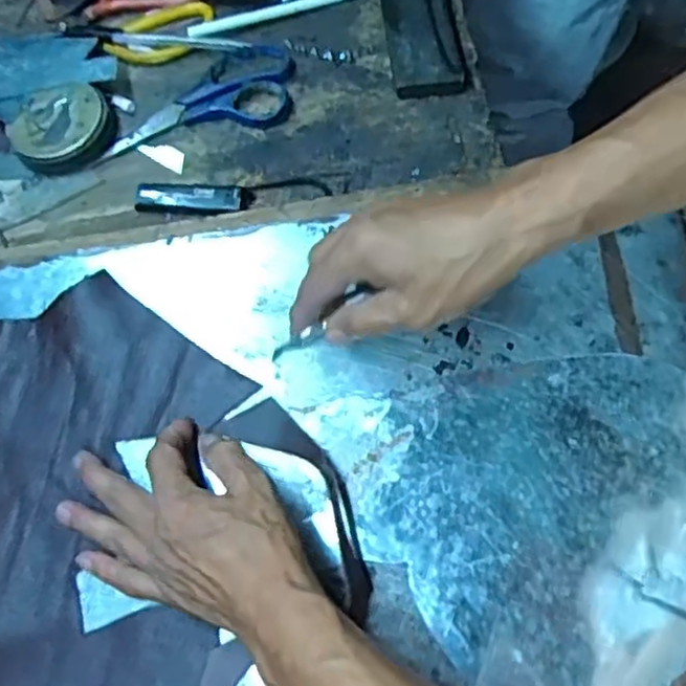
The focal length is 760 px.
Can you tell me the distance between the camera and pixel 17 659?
0.430 m

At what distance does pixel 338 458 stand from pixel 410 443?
4.4 centimetres

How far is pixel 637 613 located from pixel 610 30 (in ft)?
3.397

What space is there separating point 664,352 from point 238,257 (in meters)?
0.277

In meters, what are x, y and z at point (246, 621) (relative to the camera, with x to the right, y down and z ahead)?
(-0.047, 0.137, 0.372)

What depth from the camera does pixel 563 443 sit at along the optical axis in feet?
1.474

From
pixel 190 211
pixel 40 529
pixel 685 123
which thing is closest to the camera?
pixel 685 123

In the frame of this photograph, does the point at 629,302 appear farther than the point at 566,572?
Yes

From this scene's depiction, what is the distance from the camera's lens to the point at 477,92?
57.7cm

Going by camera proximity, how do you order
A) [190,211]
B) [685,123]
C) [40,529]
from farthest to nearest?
[190,211], [40,529], [685,123]

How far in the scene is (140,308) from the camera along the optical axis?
1.655 ft

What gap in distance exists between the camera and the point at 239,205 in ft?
1.809

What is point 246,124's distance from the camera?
0.577m

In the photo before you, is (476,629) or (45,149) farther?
(45,149)

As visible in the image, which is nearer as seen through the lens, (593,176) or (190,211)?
(593,176)

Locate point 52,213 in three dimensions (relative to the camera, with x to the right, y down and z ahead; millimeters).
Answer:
(-219, -98, 570)

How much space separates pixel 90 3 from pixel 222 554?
47.9 cm

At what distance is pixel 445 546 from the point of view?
43.7 cm

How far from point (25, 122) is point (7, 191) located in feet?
0.177

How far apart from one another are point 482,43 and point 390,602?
3.078ft

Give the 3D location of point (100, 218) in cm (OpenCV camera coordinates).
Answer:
(-18.1, -9.3, 56.4)

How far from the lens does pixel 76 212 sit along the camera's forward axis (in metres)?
0.568

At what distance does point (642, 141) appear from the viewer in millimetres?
341
